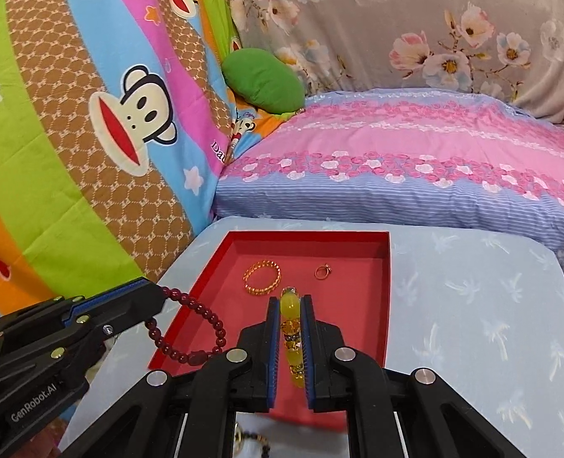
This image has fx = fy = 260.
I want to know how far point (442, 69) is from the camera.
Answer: 76.6 cm
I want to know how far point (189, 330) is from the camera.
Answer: 30.7 cm
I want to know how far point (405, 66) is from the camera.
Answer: 83.2 cm
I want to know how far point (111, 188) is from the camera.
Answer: 36.8 cm
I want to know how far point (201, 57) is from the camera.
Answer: 56.6 cm
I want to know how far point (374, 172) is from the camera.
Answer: 47.0 cm
